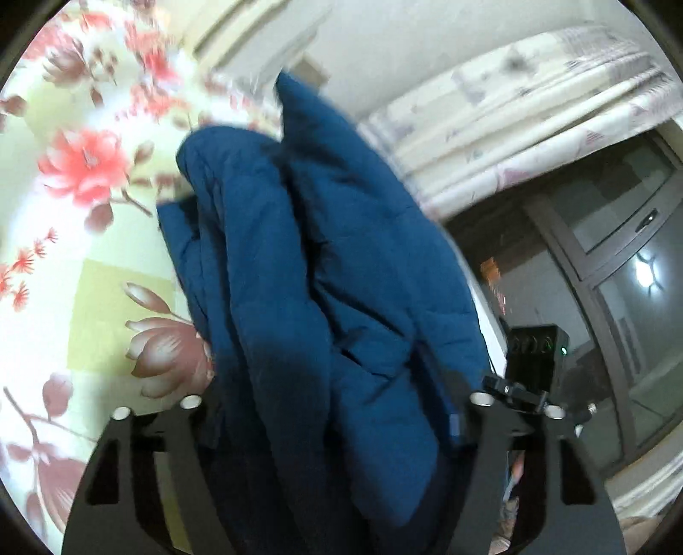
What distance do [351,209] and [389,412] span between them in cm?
7.4

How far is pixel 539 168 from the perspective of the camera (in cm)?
58.5

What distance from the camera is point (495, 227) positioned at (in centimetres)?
106.7

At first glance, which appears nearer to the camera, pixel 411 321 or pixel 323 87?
pixel 411 321

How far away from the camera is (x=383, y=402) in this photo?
0.286ft

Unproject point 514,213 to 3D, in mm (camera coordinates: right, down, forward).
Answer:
(786, -320, 1002)

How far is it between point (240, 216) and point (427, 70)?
4.462 feet

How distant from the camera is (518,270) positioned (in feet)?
3.343

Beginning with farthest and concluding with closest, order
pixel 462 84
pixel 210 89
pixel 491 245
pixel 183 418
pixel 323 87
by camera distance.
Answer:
pixel 491 245 → pixel 323 87 → pixel 462 84 → pixel 210 89 → pixel 183 418

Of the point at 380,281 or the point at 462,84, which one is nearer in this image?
the point at 380,281

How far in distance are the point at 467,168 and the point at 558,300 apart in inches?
28.66

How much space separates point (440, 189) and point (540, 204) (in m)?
0.645

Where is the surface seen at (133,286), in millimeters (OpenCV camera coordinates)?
(-103, 2, 99)

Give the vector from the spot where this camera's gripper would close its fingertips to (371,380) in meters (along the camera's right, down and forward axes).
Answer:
(0.010, 0.001, -0.038)

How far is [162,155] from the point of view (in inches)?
5.91

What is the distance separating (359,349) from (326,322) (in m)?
0.016

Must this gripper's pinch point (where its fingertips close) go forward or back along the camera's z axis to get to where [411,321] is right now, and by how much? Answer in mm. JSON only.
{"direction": "back", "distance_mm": 34}

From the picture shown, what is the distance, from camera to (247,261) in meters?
0.091

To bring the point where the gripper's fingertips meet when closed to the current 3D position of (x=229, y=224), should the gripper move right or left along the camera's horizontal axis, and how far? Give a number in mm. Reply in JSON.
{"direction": "left", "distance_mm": 44}

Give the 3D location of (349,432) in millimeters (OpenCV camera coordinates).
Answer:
(2, 52, 80)

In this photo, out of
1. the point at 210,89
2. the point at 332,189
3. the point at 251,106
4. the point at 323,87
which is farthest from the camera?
the point at 323,87

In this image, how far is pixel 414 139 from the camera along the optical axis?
910 mm

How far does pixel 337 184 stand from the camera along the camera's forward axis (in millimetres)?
93

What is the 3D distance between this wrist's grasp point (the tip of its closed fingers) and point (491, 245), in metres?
1.205

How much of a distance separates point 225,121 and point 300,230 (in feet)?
0.856

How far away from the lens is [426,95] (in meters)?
0.818
